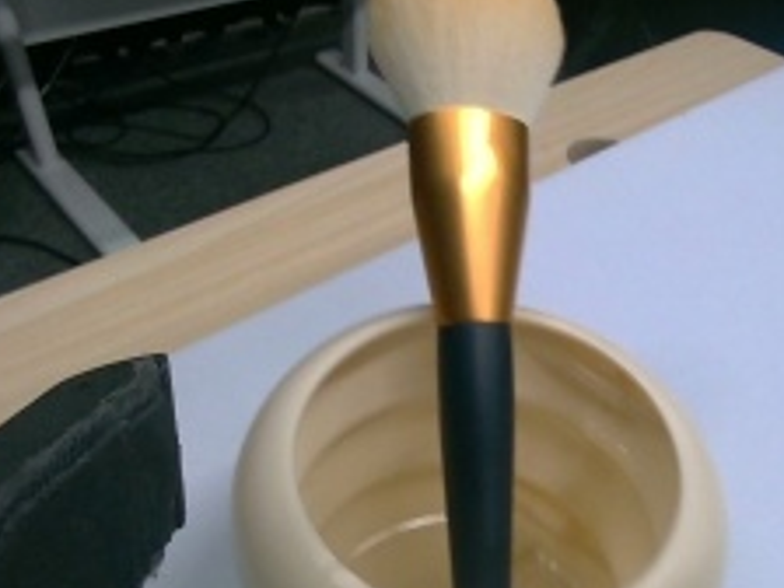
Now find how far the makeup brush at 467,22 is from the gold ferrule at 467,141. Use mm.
28
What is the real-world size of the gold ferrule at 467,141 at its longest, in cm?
4.6
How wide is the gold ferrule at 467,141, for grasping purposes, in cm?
2.5
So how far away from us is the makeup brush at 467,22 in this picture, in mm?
170
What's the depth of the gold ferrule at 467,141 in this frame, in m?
0.166
